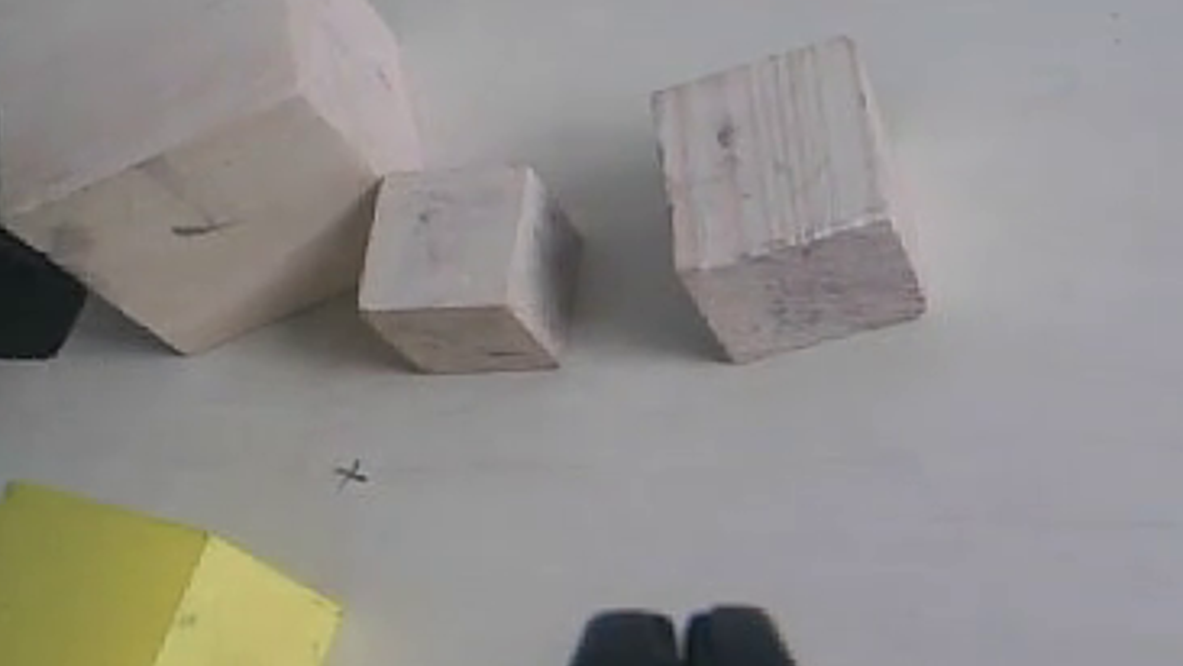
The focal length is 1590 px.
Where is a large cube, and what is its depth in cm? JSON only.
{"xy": [195, 75], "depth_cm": 37.9}
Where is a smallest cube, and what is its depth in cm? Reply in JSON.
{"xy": [476, 250], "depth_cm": 38.0}
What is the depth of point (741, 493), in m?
0.37
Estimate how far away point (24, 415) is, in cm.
45.6
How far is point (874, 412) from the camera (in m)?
0.37
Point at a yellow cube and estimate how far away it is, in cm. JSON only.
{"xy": [117, 664], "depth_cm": 33.5}
